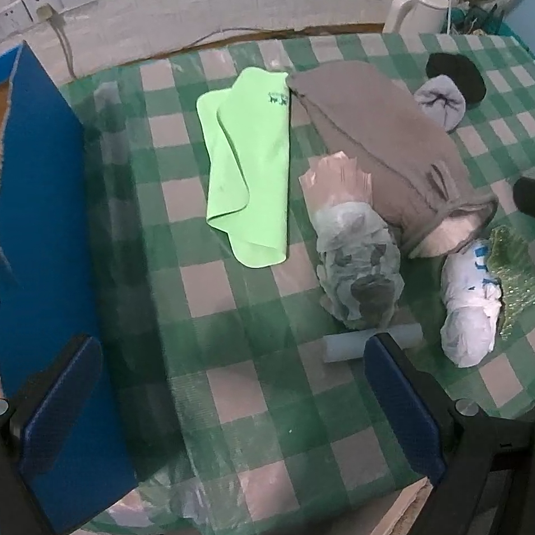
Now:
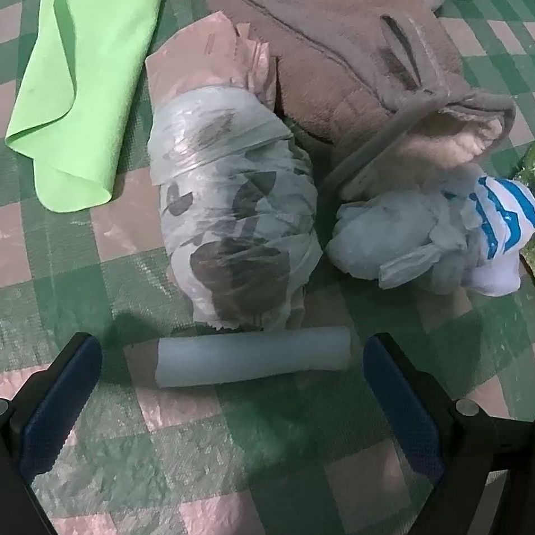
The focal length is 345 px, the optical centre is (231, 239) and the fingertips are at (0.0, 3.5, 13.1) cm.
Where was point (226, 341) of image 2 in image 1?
[361, 333]
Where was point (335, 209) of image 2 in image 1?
[403, 265]
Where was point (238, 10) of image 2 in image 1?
[345, 146]
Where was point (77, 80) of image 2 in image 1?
[247, 183]
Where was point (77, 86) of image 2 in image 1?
[248, 187]
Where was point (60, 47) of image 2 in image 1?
[233, 159]
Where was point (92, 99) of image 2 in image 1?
[262, 197]
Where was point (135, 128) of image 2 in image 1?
[290, 217]
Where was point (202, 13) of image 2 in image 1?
[318, 143]
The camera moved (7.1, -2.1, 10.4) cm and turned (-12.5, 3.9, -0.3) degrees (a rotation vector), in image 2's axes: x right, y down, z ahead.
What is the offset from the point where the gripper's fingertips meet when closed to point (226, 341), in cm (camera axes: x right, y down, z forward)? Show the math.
In image 1: (361, 333)
Lens distortion: too large to triangulate
Depth by eye ≈ 11.4 cm
Right of the camera = (x − centre x) × depth ÷ focal length = (226 − 231) × 11.4 ÷ 345 = -0.2 cm
Down from the camera = (y − centre y) × depth ÷ focal length = (341 − 239) × 11.4 ÷ 345 = 3.4 cm
From the fingertips = (right, down, depth) − fingertips = (-0.2, 3.4, 11.4) − (0.0, 3.5, 13.1) = (-0.2, -0.1, -1.7) cm
Between the fingers? yes
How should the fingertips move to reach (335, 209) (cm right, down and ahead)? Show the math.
In image 1: (403, 265)
Lens distortion: too large to triangulate
Depth by eye ≈ 14.1 cm
Right of the camera ≈ 4.4 cm
Down from the camera ≈ -1.2 cm
From the fingertips = (right, down, depth) − fingertips = (4.4, -1.2, 14.1) − (0.0, 3.5, 13.1) = (4.4, -4.7, 1.0) cm
Between the fingers? no
